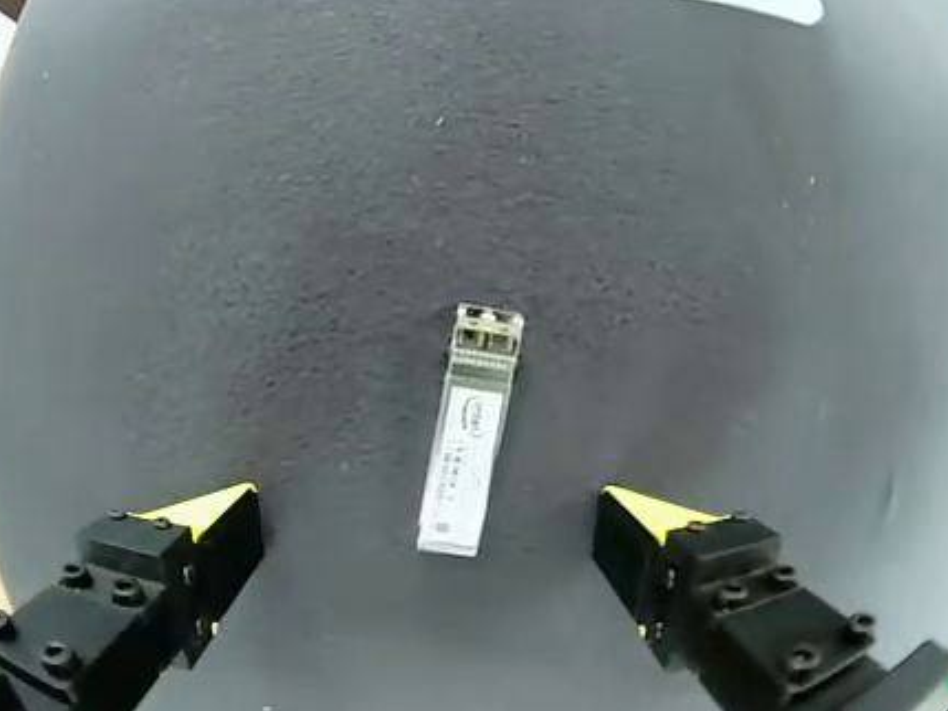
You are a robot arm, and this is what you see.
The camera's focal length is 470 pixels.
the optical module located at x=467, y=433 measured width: 0.015 meters.
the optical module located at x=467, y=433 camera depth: 0.098 meters.
